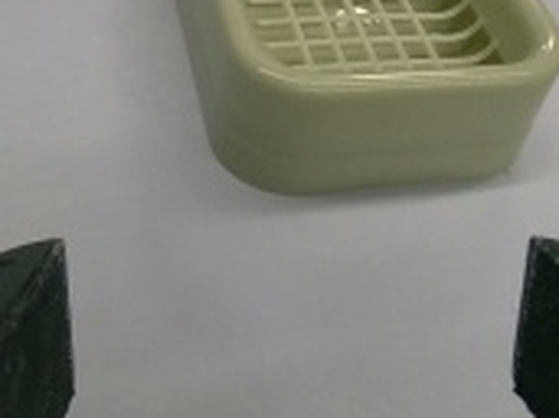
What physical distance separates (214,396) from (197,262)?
0.033 meters

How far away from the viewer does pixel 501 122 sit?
178 mm

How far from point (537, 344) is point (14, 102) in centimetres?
14.5

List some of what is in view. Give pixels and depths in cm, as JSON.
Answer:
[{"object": "soap dish", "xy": [364, 14], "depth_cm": 21.1}]

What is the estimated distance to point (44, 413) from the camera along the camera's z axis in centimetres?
8.6

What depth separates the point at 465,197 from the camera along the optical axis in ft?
0.616

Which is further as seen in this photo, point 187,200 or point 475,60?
point 475,60

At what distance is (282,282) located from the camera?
16.3 cm

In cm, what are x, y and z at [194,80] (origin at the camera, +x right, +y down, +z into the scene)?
(-2.4, -3.6, 20.1)

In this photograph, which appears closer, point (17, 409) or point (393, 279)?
point (17, 409)

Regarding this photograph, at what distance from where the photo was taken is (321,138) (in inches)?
6.58

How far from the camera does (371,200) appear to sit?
0.597 feet

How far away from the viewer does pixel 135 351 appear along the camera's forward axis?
0.479 ft

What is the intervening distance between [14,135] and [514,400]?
13.5cm

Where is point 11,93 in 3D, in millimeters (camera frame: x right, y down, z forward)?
(-73, -31, 188)

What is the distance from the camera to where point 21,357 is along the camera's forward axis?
0.078m

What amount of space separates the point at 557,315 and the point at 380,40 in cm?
11.9

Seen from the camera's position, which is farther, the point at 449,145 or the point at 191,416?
the point at 449,145
